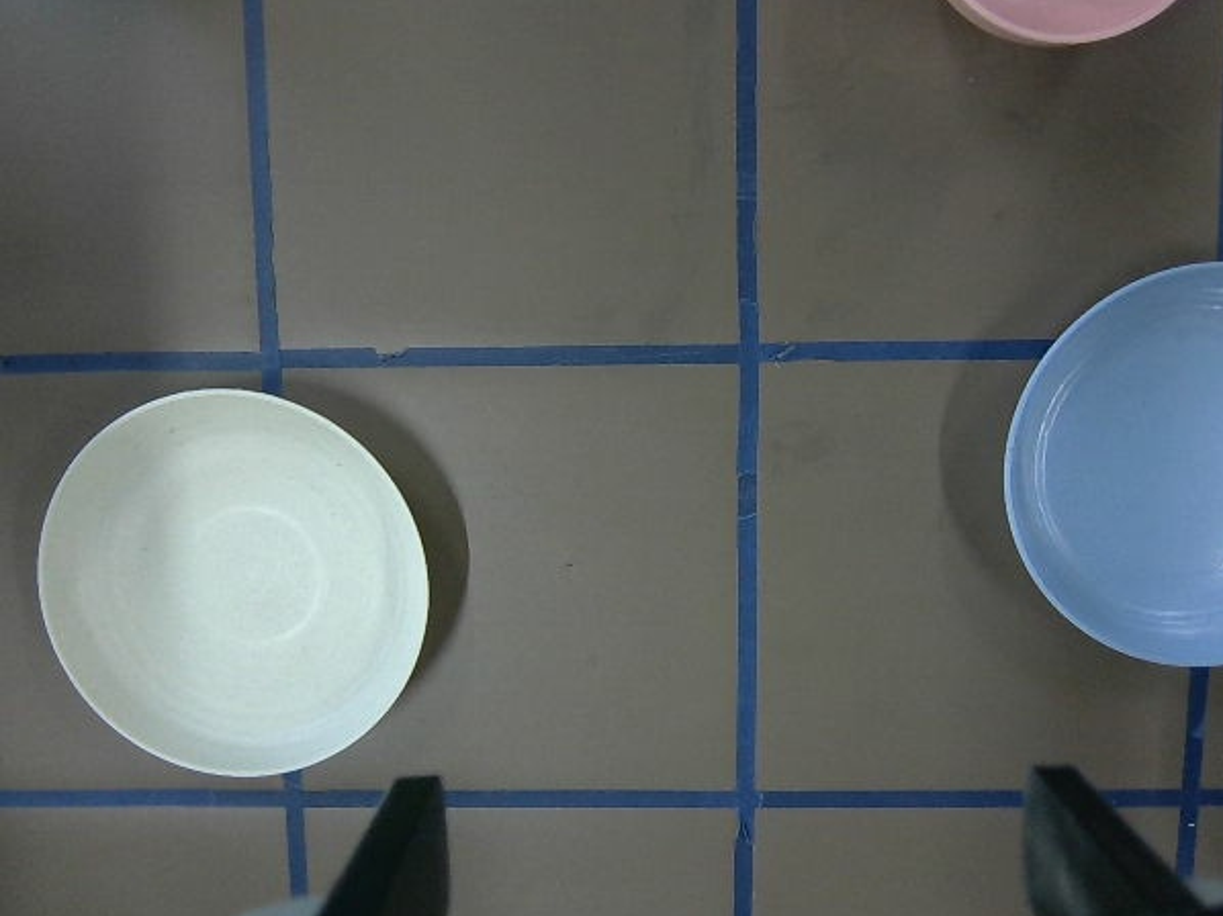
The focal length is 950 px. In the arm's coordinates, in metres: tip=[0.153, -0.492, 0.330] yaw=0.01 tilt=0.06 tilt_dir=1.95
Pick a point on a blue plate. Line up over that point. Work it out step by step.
Blue plate: at (1156, 454)
Spot straight below the gripper: (697, 523)
Error right in the picture ≈ 0.232 m
Error up in the picture ≈ 0.033 m
Picture right, in the arm's axes = (cos(yaw), sin(yaw)) = (cos(0.01), sin(0.01)) = (1.000, 0.010)
Picture up, in the arm's axes = (-sin(yaw), cos(yaw)) = (-0.010, 1.000)
Move = error right × picture right + error up × picture up = 0.232 × (1.000, 0.010) + 0.033 × (-0.010, 1.000) = (0.232, 0.035) m
Target = tip + move = (0.153, -0.492) + (0.232, 0.035) = (0.385, -0.457) m
Length of the move = √(0.232² + 0.035²) = 0.235 m
Already lined up (within 0.02 m)? 0.235 ≥ 0.02, so no
